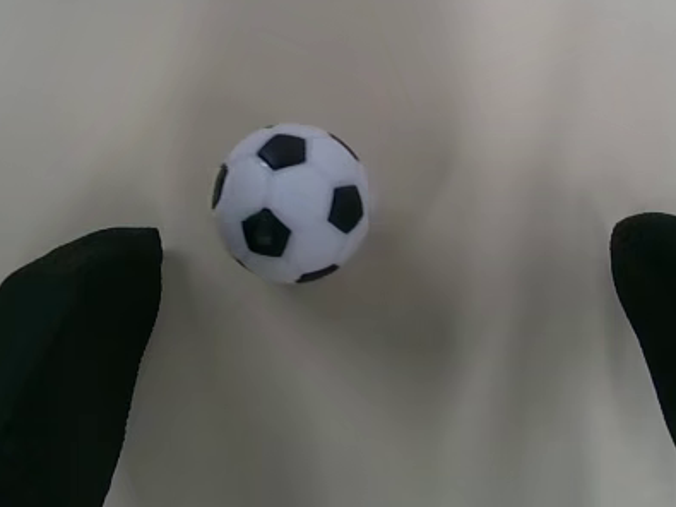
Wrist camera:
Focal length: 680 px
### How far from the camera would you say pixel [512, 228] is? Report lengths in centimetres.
~10.7 cm

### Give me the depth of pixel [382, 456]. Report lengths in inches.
~4.0 in

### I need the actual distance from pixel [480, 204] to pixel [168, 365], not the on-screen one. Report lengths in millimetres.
~53 mm

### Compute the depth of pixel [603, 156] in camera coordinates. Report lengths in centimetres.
~11.0 cm

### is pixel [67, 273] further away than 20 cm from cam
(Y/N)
N

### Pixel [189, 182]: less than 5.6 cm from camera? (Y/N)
N

